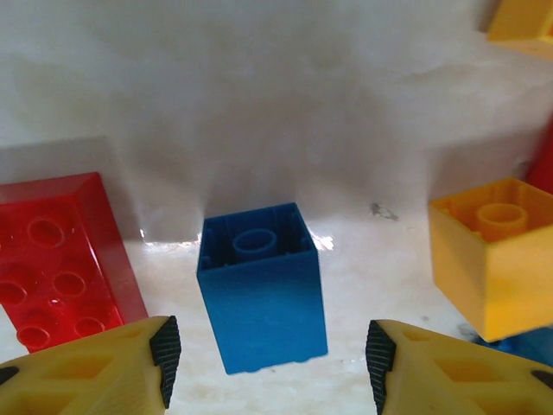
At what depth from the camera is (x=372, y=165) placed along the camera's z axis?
0.369ft

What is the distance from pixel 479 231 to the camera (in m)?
0.106

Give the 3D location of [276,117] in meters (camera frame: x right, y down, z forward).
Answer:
(0.002, -0.028, 0.103)

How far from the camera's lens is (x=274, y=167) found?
4.29 inches

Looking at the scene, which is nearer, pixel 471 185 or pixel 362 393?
pixel 471 185

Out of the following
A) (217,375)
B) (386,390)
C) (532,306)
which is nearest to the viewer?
(386,390)

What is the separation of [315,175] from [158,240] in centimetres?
5.7

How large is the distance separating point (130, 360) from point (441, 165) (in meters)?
0.109

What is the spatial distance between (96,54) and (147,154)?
0.097 ft

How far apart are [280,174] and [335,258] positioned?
40mm

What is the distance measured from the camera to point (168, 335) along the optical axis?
0.279ft

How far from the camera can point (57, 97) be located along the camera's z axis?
9.3 cm

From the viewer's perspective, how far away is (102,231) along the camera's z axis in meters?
0.099

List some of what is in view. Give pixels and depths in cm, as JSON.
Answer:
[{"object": "blue brick", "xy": [259, 285], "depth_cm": 8.9}]

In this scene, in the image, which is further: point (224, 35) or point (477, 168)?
point (477, 168)

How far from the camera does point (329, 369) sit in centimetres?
15.1

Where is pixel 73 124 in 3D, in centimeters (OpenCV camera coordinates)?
(-5.7, -2.5, 9.7)

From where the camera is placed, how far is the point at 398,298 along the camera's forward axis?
138 millimetres
